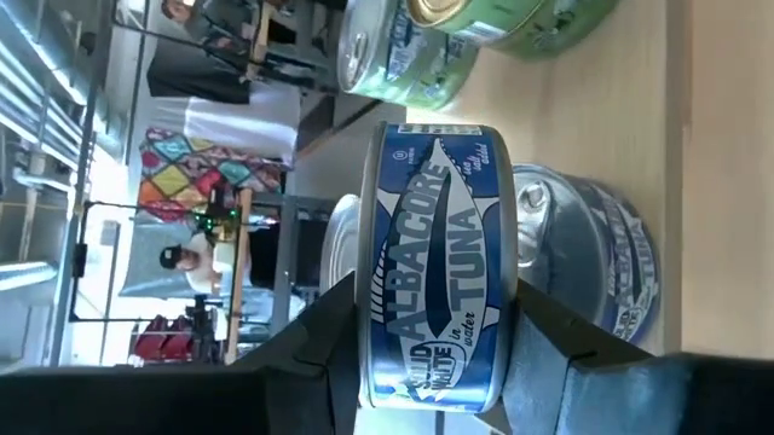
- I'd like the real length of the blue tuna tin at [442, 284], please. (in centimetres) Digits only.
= 7
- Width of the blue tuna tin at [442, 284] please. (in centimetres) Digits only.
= 3
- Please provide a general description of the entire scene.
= A dark gripper holds a blue tin of albacore tuna, with further blue and green tins resting on a pale wooden surface nearby. The view is turned on its side, and the background shows an indoor workspace with people, desks, equipment and a colourful patterned fabric.
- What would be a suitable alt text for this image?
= Sideways view of a gripper holding a blue albacore tuna tin beside other tins in an indoor workspace.
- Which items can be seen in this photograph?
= Visible items include blue and green tins, a dark gripper, a wooden surface, desks, people, a multicoloured patterned fabric and overhead pipes.
